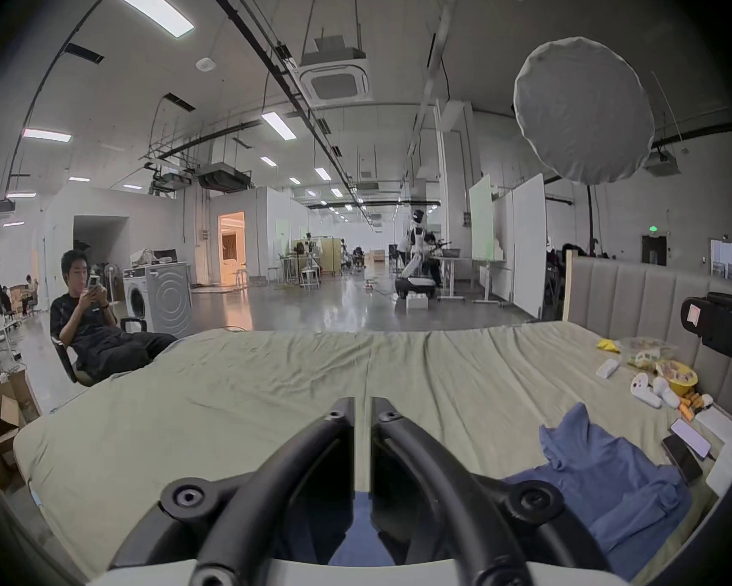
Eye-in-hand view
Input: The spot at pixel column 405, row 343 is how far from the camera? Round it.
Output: 0.9 metres
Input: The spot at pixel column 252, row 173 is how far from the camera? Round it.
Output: 6.4 metres
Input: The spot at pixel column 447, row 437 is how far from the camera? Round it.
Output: 0.4 metres
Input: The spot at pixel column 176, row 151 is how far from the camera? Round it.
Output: 4.0 metres
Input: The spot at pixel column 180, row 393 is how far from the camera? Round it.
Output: 0.5 metres
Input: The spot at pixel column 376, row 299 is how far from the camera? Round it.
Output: 4.3 metres
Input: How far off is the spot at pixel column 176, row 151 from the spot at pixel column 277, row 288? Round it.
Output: 4.5 metres
